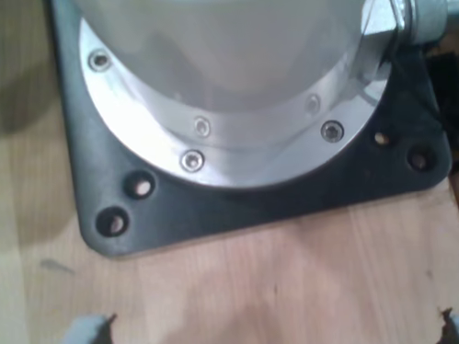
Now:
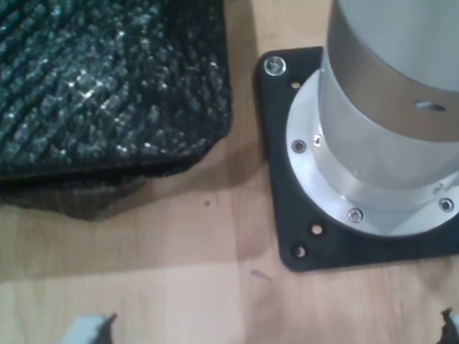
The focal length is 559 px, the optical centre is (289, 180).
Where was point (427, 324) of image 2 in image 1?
[316, 313]
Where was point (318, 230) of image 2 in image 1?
[145, 188]
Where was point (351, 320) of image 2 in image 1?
[200, 320]
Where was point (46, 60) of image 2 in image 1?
out of view
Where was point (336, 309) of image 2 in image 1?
[176, 306]
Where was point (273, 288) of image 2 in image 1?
[77, 284]
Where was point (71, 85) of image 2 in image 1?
out of view
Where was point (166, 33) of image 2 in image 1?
out of view
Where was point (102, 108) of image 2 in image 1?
out of view
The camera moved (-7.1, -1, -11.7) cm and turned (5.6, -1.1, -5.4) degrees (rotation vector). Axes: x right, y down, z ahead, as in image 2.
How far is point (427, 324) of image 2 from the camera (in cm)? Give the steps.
Same point in image 1: (316, 313)
Lens distortion: small
Corrected for the turn = (316, 313) rotated by (-5.6, 1.1, 5.4) degrees = (312, 375)
Disparity in x = 312 - 427 = -115 px
Pixels from centre = 312 - 289 = 23 px
Depth = (focal length * move right - pixels from centre * move ahead) / disparity = (559 * (-7.1) - 23 * (-11.7)) / (-115) = (-3968.9 - (-269.1)) / (-115) = -3699.8 / (-115) = 32.2 cm
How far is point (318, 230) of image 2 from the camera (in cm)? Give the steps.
Same point in image 1: (145, 188)
Lens distortion: small
Corrected for the turn = (145, 188) rotated by (-5.6, 1.1, 5.4) degrees = (153, 230)
Disparity in x = 153 - 318 = -165 px
Pixels from centre = 153 - 289 = -136 px
Depth = (focal length * move right - pixels from centre * move ahead) / disparity = (559 * (-7.1) - (-136) * (-11.7)) / (-165) = (-3968.9 - 1591.2) / (-165) = -5560.1 / (-165) = 33.7 cm
